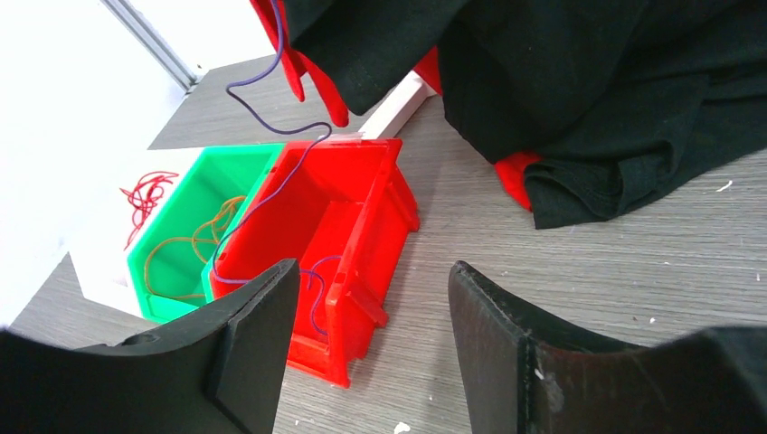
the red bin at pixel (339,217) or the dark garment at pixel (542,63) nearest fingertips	dark garment
